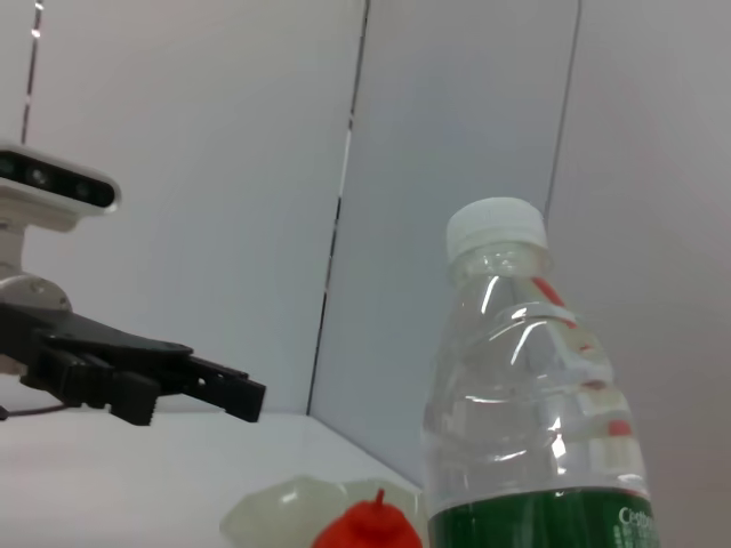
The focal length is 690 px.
Depth reading at the spot at pixel (581, 162)? [cm] Digits only.
Answer: 61.3
How far into the scene is the orange located at (370, 529), counting from the camera? [cm] Digits only.
Answer: 47.6
what is distance of the spot at pixel (314, 290) to the camera
[cm] Digits only.
Answer: 98.7
Depth reading at the spot at pixel (334, 363)? [cm] Digits only.
Answer: 95.7
Say the depth of the spot at pixel (446, 289). [cm] Digits only.
Answer: 75.9
